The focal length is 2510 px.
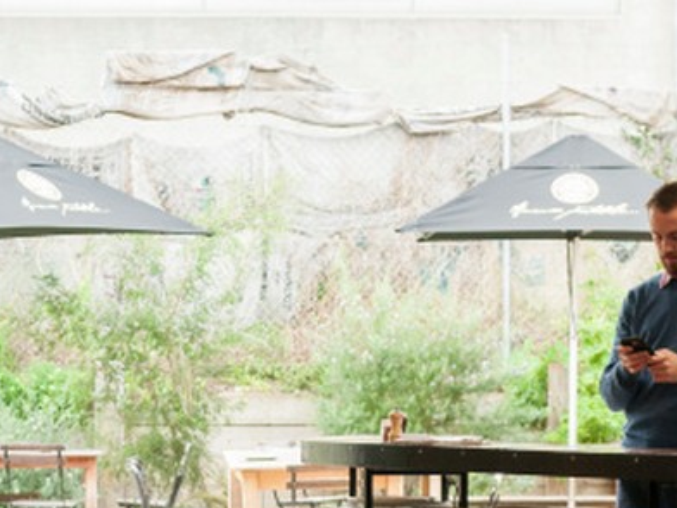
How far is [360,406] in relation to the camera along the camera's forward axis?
14943 mm

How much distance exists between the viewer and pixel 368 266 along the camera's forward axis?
52.4 ft

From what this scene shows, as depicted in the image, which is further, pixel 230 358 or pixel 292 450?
pixel 230 358

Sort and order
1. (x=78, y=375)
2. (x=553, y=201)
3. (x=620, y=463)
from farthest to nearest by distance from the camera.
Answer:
(x=78, y=375), (x=553, y=201), (x=620, y=463)

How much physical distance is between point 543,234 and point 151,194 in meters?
4.26

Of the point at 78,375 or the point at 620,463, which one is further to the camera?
the point at 78,375

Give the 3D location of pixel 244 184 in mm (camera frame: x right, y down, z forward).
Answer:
(-596, -443, 15951)

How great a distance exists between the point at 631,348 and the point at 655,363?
80mm

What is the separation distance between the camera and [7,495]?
1365 centimetres

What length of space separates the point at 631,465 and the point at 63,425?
898 cm

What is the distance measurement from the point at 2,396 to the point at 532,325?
11.1ft

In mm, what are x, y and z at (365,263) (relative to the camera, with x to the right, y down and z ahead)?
(167, 60, 15975)

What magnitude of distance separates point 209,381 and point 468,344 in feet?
5.28

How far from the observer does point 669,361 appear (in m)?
7.19

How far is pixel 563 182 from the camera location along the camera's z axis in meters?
12.4

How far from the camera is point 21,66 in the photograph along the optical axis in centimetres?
1627

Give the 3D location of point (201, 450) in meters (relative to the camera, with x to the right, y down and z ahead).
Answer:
(-0.82, 1.18, 15.09)

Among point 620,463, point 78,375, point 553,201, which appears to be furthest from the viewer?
point 78,375

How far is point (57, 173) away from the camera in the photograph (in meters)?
13.2

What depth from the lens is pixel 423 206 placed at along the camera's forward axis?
1610 cm

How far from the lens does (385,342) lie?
15.0 meters

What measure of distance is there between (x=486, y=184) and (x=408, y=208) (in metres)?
3.39

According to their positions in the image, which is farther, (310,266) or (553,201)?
(310,266)
